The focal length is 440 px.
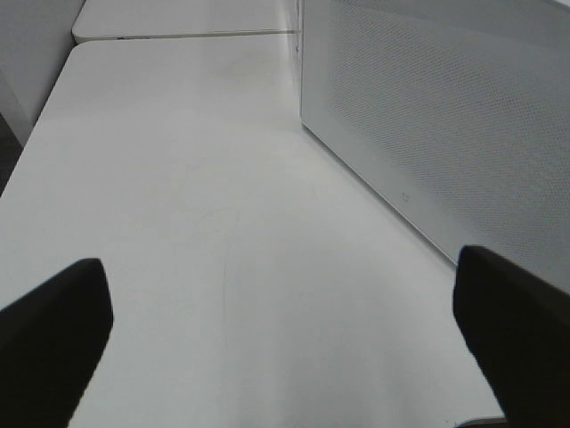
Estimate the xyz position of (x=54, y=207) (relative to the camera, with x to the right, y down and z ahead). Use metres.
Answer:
(-0.248, 0.014, 0.482)

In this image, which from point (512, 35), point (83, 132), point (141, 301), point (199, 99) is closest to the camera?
point (512, 35)

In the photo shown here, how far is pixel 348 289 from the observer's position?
40.6 cm

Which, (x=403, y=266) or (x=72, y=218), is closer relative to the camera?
(x=403, y=266)

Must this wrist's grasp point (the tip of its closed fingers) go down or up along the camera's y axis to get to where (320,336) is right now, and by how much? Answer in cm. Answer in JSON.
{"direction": "down", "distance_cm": 9.0}

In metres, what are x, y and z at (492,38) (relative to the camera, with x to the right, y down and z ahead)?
(0.132, -0.098, 0.280)

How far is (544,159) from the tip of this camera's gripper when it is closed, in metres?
0.241

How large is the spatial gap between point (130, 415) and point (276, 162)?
0.965 feet

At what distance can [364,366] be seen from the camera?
360 millimetres

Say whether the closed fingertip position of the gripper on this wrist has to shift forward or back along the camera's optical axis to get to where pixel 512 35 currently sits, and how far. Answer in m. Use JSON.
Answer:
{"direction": "forward", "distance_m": 0.147}

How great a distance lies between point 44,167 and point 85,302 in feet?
1.575

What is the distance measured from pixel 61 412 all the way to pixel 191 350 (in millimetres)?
289

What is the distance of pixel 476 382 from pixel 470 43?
25.7cm

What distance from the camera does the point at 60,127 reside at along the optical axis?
0.570 meters

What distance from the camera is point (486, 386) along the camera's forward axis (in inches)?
13.75

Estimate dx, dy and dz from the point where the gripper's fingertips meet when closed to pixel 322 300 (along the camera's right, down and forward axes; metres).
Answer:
(0.036, 0.064, 0.279)

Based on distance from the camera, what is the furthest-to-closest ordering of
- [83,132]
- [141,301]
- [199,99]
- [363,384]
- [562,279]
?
[199,99], [83,132], [141,301], [363,384], [562,279]

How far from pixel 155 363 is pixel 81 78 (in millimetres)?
452

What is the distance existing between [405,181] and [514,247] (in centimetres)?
11.5

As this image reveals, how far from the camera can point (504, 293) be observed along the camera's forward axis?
9.9 cm

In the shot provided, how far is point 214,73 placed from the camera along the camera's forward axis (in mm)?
641

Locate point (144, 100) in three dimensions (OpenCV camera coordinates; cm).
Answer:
(-19.0, -12.9, 60.5)

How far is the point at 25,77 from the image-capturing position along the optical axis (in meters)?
0.578

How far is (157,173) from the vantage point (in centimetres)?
51.1

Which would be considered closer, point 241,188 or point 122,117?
point 241,188

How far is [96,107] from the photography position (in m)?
0.597

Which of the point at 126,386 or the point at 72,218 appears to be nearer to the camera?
the point at 126,386
